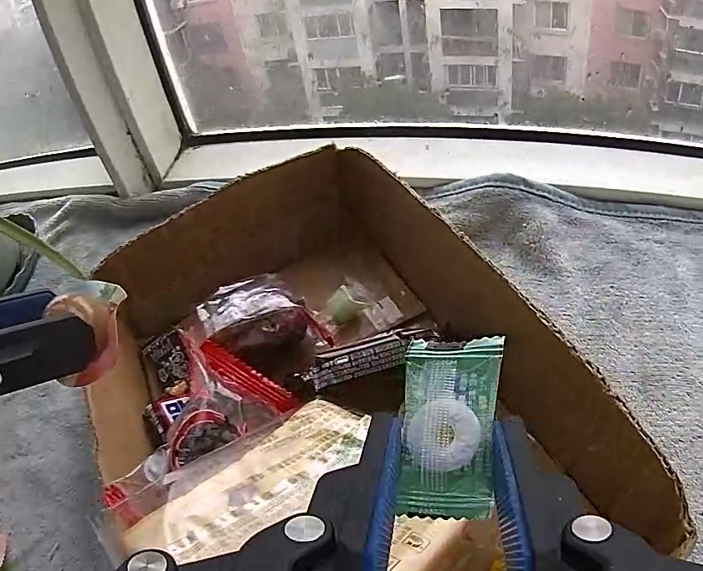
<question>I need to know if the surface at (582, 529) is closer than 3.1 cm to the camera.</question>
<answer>Nope</answer>
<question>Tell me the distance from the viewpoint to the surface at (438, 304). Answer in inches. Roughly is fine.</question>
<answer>10 in</answer>
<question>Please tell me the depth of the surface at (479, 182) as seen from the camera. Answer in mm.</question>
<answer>302 mm</answer>
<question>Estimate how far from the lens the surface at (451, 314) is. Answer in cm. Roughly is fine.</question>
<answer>24 cm</answer>
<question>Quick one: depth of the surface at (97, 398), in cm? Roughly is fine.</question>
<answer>20 cm</answer>
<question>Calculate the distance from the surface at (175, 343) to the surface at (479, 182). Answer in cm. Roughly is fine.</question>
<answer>20 cm</answer>
